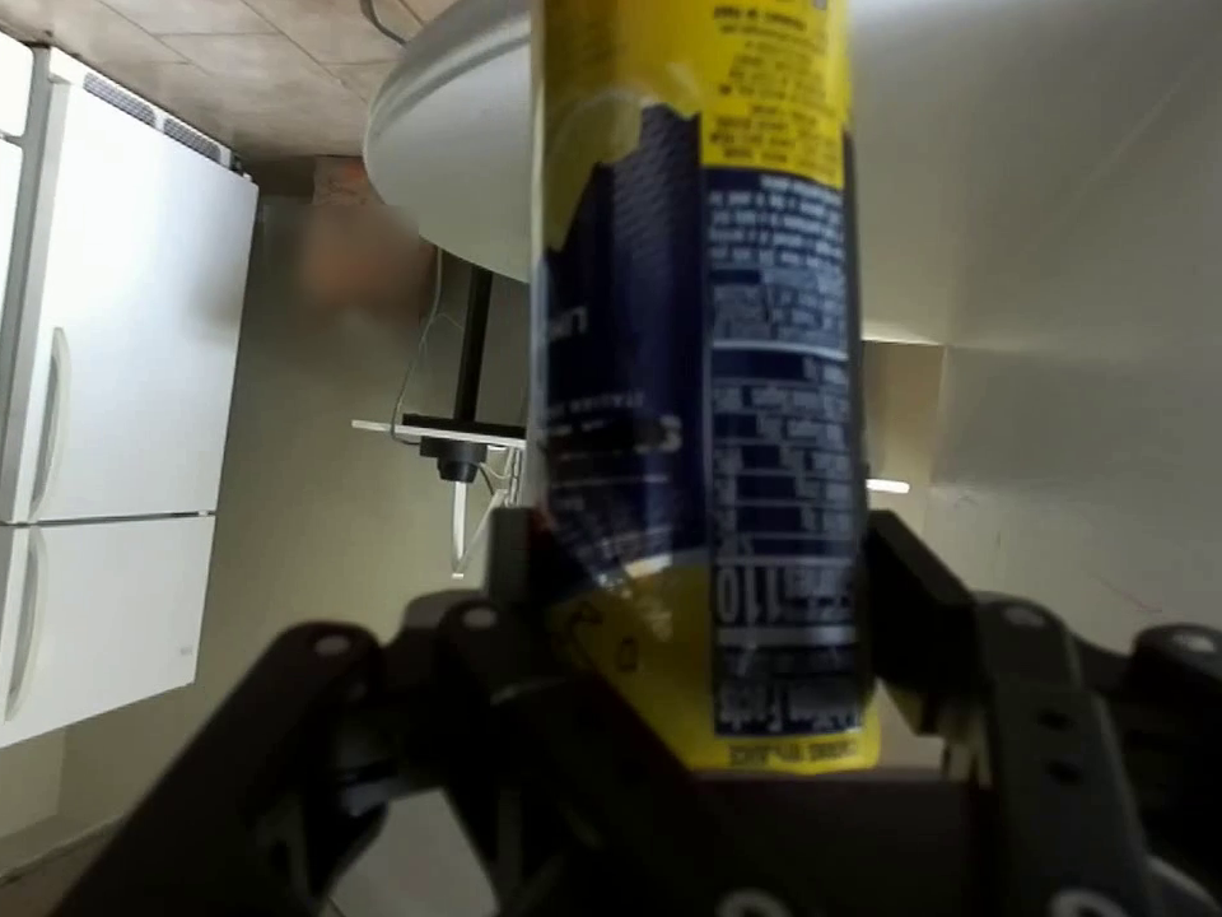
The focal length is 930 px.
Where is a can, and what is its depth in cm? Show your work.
Location: (694, 424)
Edge pixels: (533, 392), (859, 378)
Size in pixels = √((859 − 533)² + (392 − 378)²) = 326 px
Physical size ≈ 5.1 cm
Depth = focal length × physical size ÷ size in pixels = 930 × 5.1 ÷ 326 = 14.5 cm
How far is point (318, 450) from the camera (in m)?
2.78
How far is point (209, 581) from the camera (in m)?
2.89
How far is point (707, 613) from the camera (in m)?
0.13
